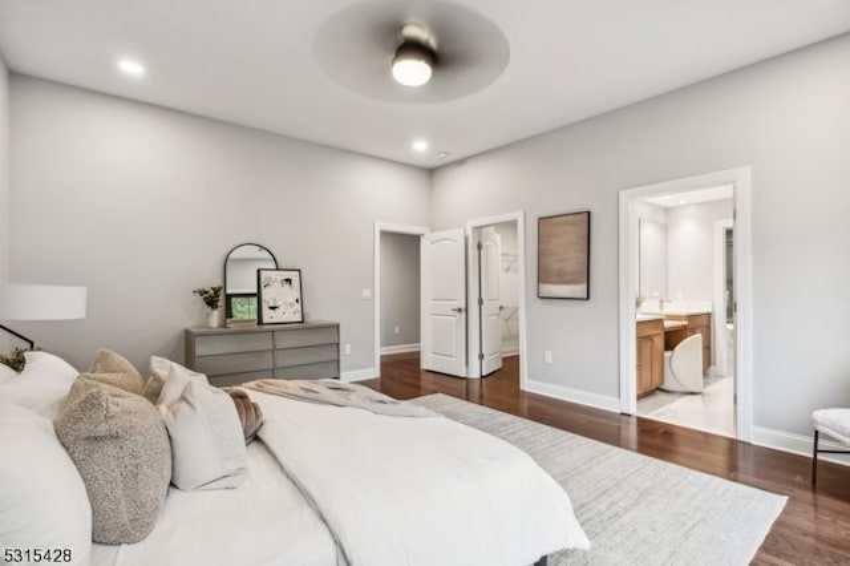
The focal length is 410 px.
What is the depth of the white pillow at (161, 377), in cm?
178.3
